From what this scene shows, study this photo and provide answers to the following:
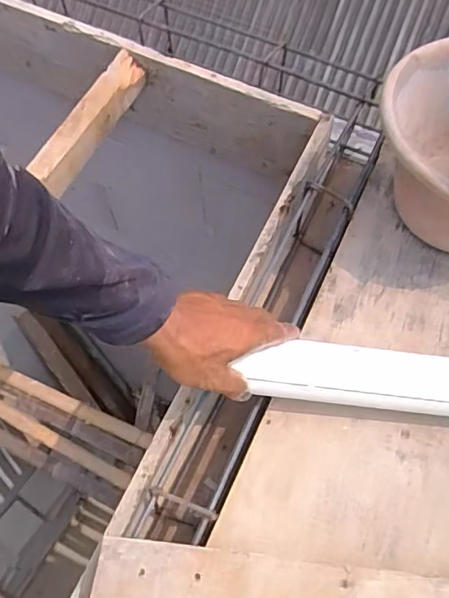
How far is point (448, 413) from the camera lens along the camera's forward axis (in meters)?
0.540

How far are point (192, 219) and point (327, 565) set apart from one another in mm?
846

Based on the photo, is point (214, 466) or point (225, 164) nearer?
point (214, 466)

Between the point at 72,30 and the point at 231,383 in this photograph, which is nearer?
the point at 231,383

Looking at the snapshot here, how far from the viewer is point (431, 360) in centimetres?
55.3

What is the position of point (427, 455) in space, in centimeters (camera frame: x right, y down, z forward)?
(21.5, 16.5, 57.0)

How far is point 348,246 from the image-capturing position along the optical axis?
27.25 inches

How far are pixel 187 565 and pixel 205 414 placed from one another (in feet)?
0.687

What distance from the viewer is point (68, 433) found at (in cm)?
200.6

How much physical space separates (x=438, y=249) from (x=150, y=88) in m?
0.557

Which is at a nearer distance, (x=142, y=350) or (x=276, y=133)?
(x=276, y=133)

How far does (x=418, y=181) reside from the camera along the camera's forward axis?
21.67 inches

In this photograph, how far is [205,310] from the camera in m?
0.476

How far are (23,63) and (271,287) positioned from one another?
703mm

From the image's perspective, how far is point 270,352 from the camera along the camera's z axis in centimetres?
54.0

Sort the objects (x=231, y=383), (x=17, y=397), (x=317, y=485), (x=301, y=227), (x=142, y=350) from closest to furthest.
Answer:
(x=231, y=383)
(x=317, y=485)
(x=301, y=227)
(x=17, y=397)
(x=142, y=350)

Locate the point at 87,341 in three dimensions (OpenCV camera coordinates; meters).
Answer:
(-0.624, 0.195, 2.565)

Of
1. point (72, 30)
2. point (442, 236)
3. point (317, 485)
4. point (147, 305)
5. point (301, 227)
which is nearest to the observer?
point (147, 305)

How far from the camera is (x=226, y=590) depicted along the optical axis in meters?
0.497

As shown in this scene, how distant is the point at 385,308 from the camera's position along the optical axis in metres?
0.651

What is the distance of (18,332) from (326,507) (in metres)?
2.062

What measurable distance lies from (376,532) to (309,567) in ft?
0.274

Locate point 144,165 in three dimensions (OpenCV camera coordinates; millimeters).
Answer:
(-169, -286, 1182)
